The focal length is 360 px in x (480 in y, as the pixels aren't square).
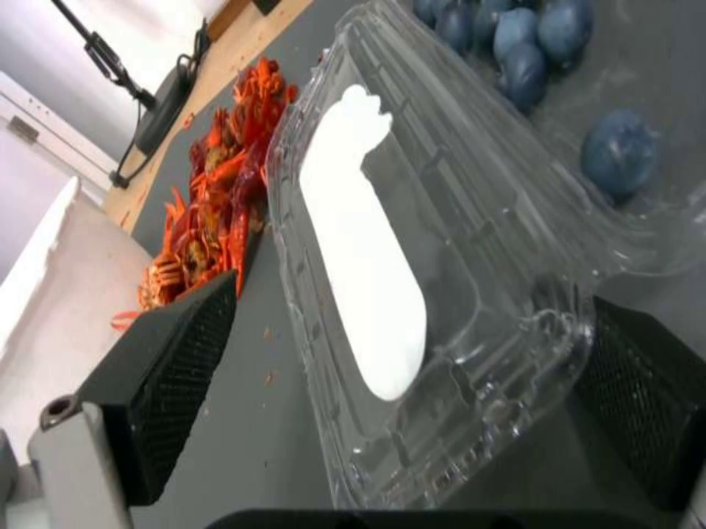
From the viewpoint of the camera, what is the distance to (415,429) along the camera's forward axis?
0.116 metres

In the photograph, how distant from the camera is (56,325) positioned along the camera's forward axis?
0.842 ft

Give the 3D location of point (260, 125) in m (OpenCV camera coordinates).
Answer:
(-0.072, -0.082, 0.277)

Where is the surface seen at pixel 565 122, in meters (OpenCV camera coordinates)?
(0.083, -0.042, 0.138)

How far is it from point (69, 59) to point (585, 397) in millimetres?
1074

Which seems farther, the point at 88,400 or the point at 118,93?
the point at 118,93

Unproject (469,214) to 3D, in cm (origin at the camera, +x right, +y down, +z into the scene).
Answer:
(3.8, -1.3, 11.6)

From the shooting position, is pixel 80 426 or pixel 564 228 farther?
pixel 564 228

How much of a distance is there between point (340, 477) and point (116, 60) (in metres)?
0.695

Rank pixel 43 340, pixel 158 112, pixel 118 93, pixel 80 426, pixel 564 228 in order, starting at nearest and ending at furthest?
pixel 80 426 → pixel 564 228 → pixel 43 340 → pixel 158 112 → pixel 118 93

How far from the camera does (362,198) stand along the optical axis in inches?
5.98

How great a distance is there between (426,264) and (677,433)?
0.069 meters

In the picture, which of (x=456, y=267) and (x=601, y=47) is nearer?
(x=456, y=267)

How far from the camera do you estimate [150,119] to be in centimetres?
62.7

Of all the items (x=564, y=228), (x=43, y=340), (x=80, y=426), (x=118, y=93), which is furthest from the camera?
(x=118, y=93)

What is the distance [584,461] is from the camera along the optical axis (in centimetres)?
9.8

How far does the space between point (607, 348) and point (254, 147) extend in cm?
24.6

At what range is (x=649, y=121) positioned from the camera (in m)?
0.119

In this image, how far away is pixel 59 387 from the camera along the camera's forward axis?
26.0 cm

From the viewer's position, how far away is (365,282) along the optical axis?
0.453 feet

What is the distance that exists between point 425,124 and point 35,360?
28.5 centimetres

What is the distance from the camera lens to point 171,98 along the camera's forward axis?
0.611m

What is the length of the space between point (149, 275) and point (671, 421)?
1.063 feet
